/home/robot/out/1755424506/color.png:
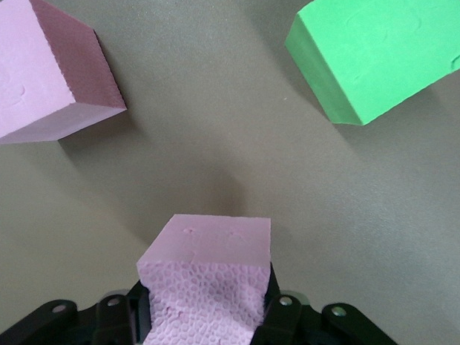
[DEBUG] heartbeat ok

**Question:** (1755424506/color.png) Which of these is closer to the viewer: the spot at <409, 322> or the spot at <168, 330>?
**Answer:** spot at <168, 330>

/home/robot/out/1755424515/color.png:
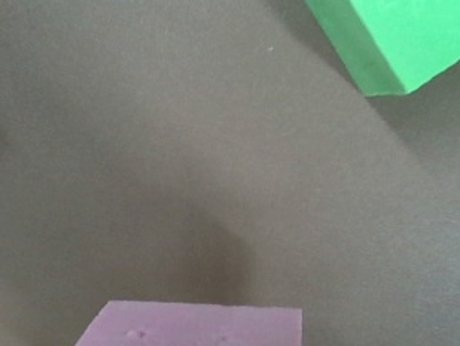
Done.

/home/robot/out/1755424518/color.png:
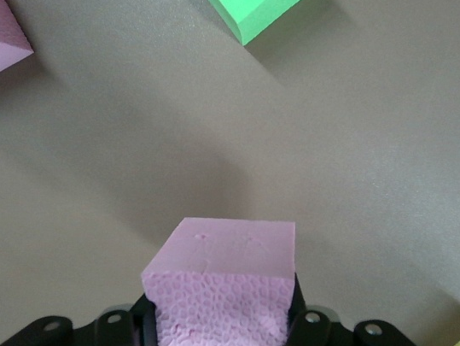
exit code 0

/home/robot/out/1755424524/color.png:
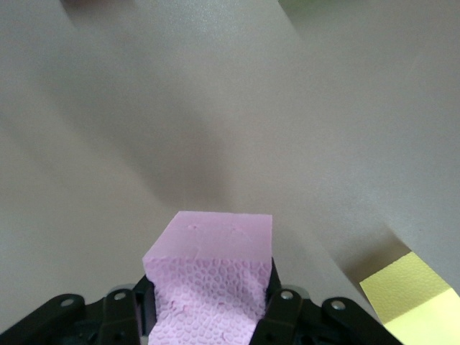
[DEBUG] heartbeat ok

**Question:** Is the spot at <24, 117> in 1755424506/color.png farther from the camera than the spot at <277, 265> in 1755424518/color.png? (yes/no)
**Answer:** yes

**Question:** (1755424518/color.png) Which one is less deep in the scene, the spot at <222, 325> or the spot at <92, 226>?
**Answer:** spot at <222, 325>

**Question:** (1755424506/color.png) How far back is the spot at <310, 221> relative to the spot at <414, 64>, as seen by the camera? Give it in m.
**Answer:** 0.078

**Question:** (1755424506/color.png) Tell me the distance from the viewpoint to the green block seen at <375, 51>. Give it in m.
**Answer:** 0.132

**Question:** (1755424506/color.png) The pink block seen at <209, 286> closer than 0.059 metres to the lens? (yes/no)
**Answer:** no

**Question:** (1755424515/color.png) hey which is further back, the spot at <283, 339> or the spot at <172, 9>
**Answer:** spot at <172, 9>

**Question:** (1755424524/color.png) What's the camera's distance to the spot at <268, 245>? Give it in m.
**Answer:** 0.136

